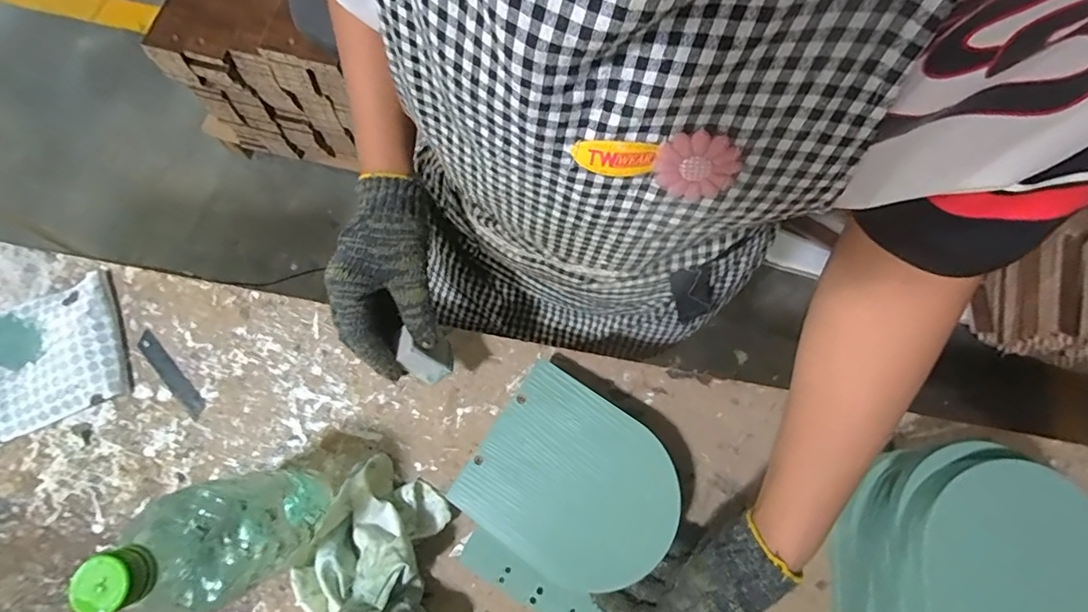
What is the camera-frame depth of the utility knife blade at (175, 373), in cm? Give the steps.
Edge pixels: (141, 336), (201, 413)
True size parallel to the image plane: about 9.3 cm
Apparent size = sqrt((201 - 141)^2 + (413 - 336)^2) = 98 px
Focal length: about 500 px
Distance = focal length * true size / apparent size = 500 * 9.3 / 98 = 47.4 cm
